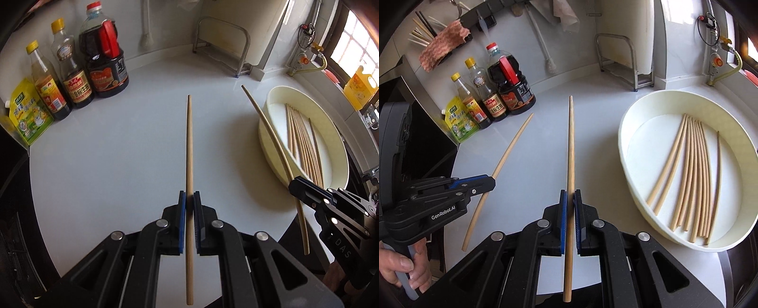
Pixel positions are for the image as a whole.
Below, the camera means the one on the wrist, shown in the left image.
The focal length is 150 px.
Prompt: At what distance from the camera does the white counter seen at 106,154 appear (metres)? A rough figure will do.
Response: 0.24 m

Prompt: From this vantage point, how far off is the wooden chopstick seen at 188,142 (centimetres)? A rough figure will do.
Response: 15 cm

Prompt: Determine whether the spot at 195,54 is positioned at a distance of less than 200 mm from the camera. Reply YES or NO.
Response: NO

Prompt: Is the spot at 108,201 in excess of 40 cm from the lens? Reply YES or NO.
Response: NO

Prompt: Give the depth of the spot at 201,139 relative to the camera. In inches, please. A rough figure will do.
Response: 11 in

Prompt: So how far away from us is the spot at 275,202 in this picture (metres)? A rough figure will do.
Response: 0.23 m

